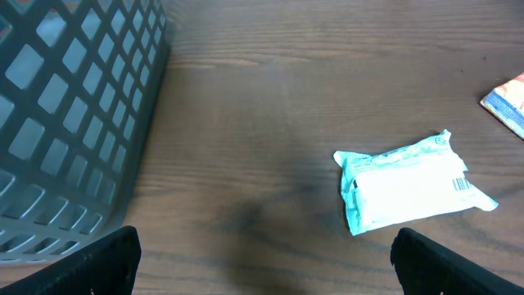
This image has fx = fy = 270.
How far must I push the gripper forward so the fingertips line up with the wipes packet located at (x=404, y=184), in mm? Approximately 130 mm.
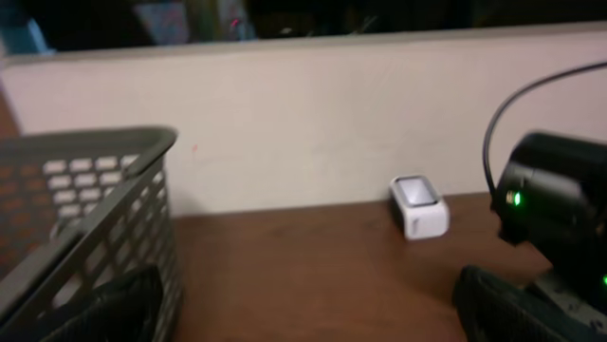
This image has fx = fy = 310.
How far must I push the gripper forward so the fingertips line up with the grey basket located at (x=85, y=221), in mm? Approximately 110 mm.
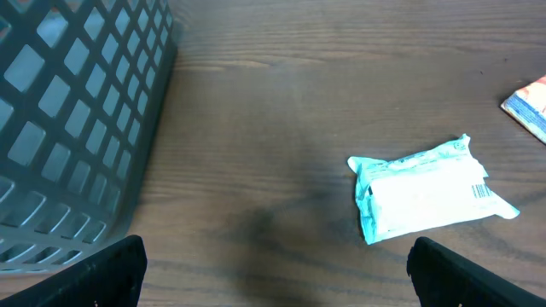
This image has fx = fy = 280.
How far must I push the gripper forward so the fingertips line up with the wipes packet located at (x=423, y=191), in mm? Approximately 129 mm.
